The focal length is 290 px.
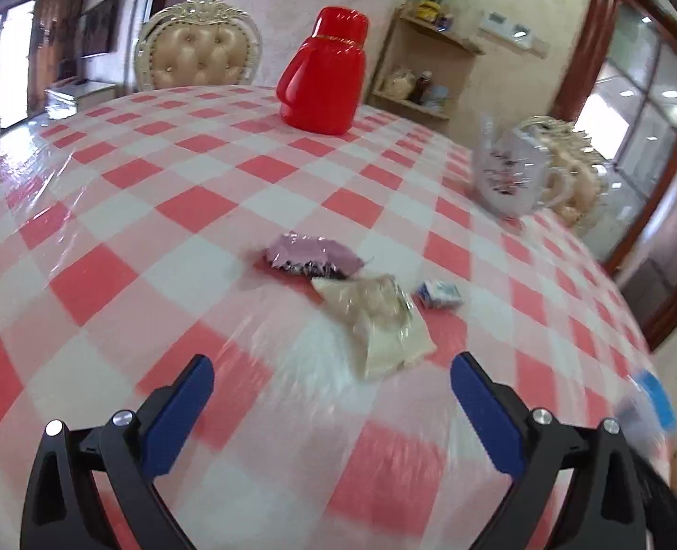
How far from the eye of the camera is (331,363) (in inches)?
6.36

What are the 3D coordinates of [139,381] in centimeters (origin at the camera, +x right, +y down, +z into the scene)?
(-10.2, 5.5, 11.6)

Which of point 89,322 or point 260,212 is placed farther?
point 260,212

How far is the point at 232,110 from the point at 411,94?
0.883 meters

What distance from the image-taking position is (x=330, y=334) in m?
0.177

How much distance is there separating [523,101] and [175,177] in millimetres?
1382

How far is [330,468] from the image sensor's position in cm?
11.8

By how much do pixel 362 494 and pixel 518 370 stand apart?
0.164m

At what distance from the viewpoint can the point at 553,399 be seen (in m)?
0.182

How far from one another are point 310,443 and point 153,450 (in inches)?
3.28

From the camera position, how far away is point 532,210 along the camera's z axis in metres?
0.395

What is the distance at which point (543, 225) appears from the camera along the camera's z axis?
49.9 cm

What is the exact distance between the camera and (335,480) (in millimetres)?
114

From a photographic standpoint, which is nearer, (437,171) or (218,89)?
(437,171)

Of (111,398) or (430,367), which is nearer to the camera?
(111,398)

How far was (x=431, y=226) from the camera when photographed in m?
0.319

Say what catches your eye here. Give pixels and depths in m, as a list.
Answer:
- little blue-and-white packet (440, 294): 0.217 m
- checked table (100, 230): 0.174 m
- pale cream packet (377, 319): 0.179 m
- pink wrapper (311, 259): 0.196 m

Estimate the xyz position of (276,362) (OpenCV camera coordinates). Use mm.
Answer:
(-34, 48, 152)
